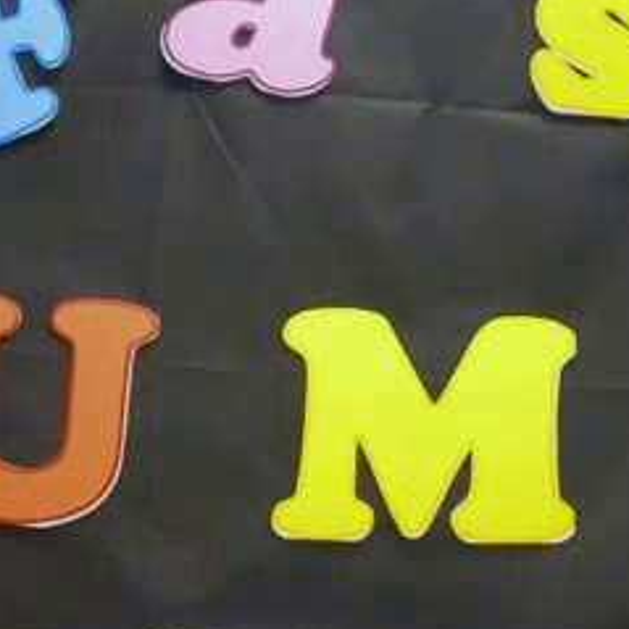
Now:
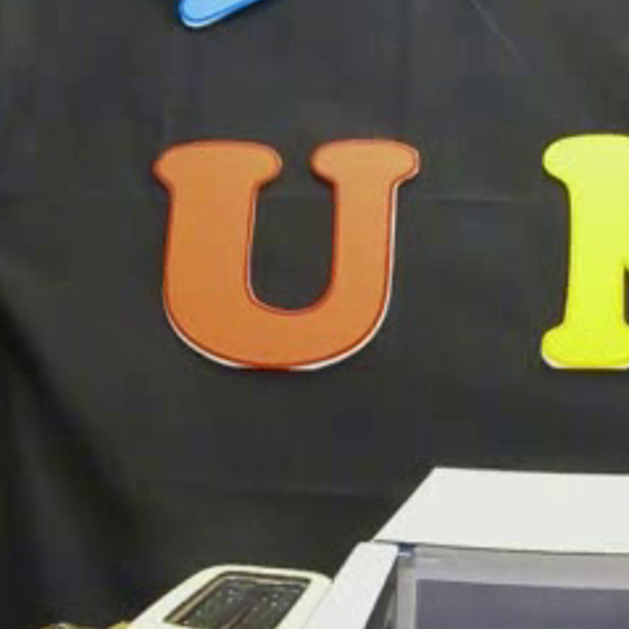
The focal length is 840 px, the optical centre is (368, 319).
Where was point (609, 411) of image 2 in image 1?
[338, 580]
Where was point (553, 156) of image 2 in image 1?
[293, 328]
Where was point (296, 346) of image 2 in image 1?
[26, 503]
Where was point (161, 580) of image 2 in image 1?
out of view
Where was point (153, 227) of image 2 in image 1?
out of view
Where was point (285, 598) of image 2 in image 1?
out of view
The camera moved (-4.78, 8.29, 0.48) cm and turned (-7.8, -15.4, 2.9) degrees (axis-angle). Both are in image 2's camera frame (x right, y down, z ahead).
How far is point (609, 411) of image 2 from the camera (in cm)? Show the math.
Same point in image 1: (338, 580)
Lens distortion: too large to triangulate
Depth ≈ 86.9 cm
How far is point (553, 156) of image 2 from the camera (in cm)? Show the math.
Same point in image 1: (293, 328)
Lens distortion: too large to triangulate
Depth ≈ 89.4 cm
